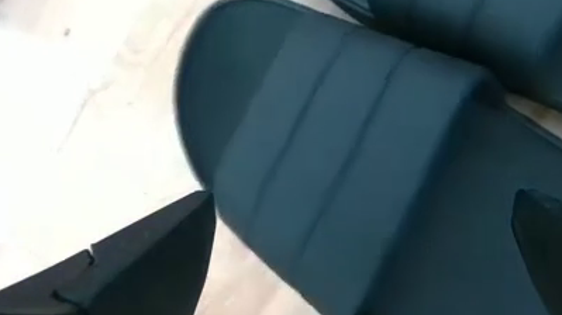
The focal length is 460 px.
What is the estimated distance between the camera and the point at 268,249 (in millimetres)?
151

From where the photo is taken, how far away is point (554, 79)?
14.3 cm

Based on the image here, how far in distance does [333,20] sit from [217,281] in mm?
129

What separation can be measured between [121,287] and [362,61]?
9.8 cm

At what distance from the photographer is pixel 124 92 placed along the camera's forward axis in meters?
0.245

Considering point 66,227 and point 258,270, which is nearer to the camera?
point 258,270

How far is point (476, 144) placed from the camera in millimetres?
152

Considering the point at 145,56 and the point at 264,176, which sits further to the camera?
the point at 145,56

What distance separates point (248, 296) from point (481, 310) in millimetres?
101

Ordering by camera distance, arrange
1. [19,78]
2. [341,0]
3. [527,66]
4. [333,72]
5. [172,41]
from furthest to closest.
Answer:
1. [19,78]
2. [172,41]
3. [341,0]
4. [333,72]
5. [527,66]

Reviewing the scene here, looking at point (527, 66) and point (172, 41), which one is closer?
point (527, 66)

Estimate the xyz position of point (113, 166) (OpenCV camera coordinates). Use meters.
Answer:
(-0.085, 0.004, 0.245)

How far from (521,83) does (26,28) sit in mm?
271

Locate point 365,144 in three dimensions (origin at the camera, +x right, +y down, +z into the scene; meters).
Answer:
(0.025, -0.004, 0.132)

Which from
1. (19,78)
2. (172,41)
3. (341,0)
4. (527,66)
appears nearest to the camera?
(527,66)

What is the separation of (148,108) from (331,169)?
0.433ft

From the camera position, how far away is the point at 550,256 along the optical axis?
3.48 inches

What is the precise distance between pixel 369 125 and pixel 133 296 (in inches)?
3.25

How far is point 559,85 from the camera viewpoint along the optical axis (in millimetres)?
142

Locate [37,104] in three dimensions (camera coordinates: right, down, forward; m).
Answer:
(-0.136, -0.030, 0.270)

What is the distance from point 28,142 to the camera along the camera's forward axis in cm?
27.1

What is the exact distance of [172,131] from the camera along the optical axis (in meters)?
0.231

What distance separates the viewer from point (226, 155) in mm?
163
